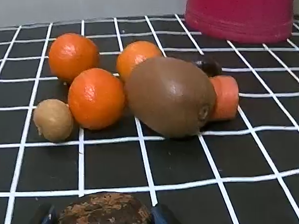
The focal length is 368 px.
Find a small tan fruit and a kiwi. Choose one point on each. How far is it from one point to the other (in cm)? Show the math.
Small tan fruit: at (54, 120), depth ≈ 23.2 cm
Kiwi: at (171, 97), depth ≈ 22.0 cm
Offset in the image plane ≈ 7.4 cm
Depth offset = 23.2 − 22.0 = 1.2 cm
Distance = √(offset in the image plane² + depth offset²) = √(7.4² + 1.2²) = 7.5 cm
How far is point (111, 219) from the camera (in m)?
0.133
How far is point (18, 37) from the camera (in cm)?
40.9
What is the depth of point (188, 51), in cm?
35.9
